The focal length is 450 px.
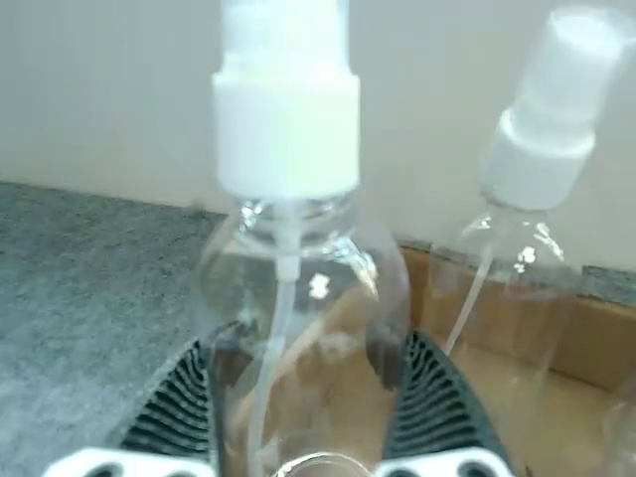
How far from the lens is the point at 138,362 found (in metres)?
0.214

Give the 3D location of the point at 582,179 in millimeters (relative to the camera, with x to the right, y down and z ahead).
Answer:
(142, -33, 252)

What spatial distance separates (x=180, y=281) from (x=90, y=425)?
0.099 metres

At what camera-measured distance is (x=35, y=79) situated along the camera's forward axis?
335mm

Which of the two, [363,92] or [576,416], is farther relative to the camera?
[363,92]

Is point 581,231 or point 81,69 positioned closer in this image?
point 581,231

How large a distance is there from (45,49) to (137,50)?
7.9cm

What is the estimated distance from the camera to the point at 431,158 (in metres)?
0.273

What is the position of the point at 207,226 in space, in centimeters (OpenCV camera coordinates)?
(-8.9, -0.9, 32.6)

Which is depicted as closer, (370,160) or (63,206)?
(370,160)

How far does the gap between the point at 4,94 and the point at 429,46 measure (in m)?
0.330

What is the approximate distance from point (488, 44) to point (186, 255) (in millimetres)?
217

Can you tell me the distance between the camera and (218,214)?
1.122 feet

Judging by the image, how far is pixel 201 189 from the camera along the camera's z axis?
1.108 feet

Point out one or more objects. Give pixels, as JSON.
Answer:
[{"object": "capped bottle", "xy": [297, 277]}]

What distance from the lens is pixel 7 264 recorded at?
0.288m

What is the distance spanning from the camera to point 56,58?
12.56 inches

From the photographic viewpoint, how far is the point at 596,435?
0.556ft
